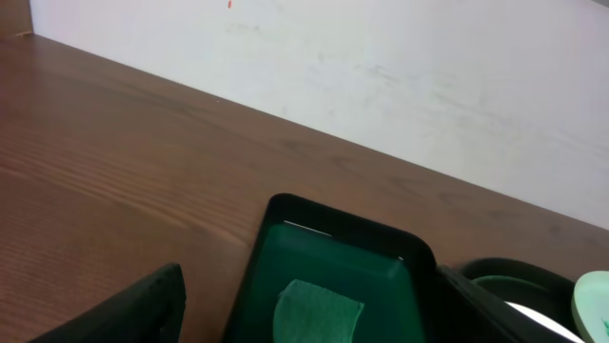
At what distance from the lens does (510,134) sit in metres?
0.59

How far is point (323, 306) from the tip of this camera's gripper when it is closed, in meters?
0.17

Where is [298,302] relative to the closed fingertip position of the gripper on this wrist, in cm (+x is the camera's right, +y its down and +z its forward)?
(-0.6, 7.1, 15.3)

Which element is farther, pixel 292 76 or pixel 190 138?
pixel 292 76

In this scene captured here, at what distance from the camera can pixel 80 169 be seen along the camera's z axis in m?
0.34

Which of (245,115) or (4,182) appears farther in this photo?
(245,115)

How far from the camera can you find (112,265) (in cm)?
25.8

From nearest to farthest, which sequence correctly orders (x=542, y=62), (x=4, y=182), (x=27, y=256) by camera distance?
(x=27, y=256), (x=4, y=182), (x=542, y=62)

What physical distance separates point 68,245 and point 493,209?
2.101ft

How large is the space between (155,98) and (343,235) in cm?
39.4

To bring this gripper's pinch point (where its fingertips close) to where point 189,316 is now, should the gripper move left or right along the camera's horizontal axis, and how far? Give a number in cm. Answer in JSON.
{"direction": "left", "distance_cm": 9.2}

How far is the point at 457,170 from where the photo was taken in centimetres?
63.5

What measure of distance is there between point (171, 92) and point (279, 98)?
19.6 cm

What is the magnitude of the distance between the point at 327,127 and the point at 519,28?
362 millimetres

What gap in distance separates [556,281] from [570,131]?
330 millimetres

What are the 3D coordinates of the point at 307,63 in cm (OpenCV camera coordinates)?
(0.3, -19.7, 55.8)

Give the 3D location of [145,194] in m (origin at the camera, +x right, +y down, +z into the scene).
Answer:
(-0.178, 0.025, 0.339)

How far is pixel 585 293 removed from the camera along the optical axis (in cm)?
37.9

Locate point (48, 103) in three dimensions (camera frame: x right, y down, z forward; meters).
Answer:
(-0.355, -0.095, 0.420)

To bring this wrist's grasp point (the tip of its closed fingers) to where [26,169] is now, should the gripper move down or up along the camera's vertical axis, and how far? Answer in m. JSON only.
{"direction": "up", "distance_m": 0.037}

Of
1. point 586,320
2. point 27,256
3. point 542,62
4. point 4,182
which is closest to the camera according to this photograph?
point 27,256

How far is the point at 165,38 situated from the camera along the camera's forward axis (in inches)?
22.05

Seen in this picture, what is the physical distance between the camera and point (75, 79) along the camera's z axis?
492mm

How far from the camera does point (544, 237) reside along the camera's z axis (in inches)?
21.67

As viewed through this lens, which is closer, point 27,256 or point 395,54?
point 27,256

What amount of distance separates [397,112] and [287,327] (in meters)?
0.46

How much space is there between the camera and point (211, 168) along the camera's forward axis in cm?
41.5
